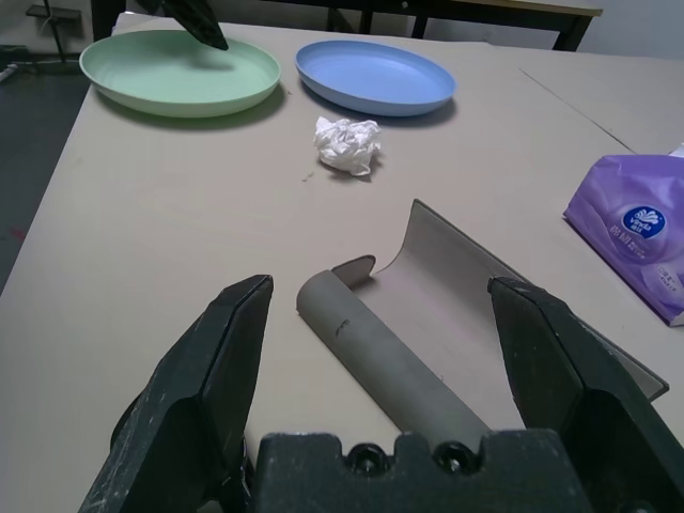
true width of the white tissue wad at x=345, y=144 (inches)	2.1
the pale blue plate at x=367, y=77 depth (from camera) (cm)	50.8
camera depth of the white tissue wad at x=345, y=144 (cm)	32.9
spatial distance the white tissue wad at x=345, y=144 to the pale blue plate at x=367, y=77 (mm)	223
